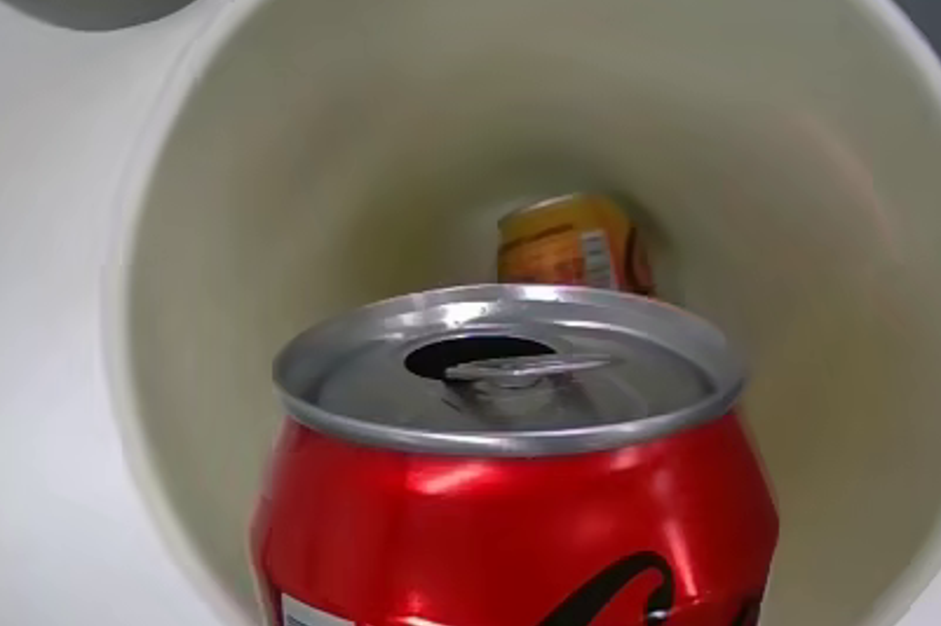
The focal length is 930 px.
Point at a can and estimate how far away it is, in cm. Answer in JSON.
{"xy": [580, 235], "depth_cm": 36.2}
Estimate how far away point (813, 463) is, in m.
0.280
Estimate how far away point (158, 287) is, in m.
0.226
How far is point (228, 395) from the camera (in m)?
0.257
